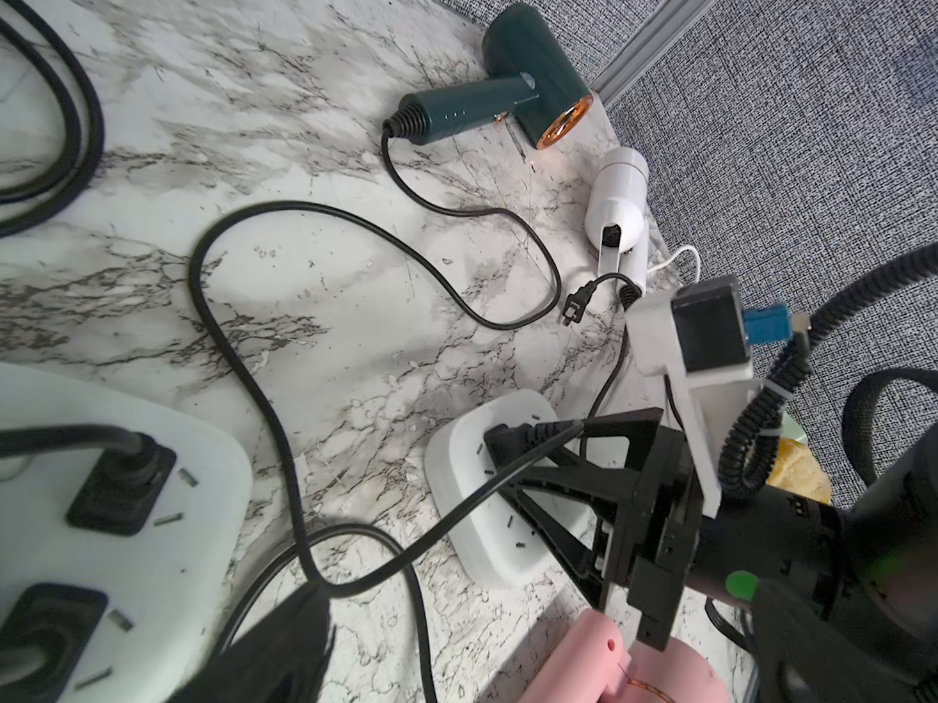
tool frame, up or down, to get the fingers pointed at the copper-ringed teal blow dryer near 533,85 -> For pointing at the copper-ringed teal blow dryer near 533,85, the required vertical shift in the tool frame is up.
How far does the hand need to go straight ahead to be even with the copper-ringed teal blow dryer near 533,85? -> Along where the gripper points, the separation between its tips and the copper-ringed teal blow dryer near 533,85 is 42.1 cm.
